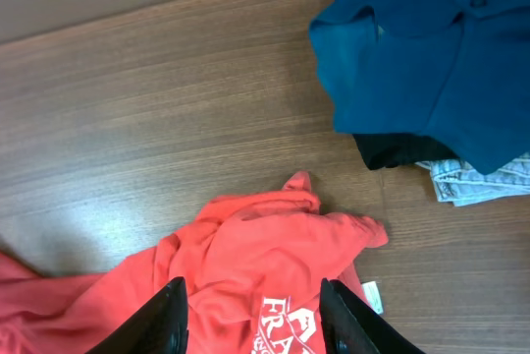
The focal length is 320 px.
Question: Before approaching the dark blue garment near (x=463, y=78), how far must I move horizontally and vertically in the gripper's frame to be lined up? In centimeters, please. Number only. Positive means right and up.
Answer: 17.4, 3.5

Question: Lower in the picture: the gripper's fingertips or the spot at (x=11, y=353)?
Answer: the spot at (x=11, y=353)

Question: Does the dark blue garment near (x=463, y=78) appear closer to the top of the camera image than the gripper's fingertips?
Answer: yes

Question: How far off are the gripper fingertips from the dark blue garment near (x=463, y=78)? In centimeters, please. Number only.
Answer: 27.8

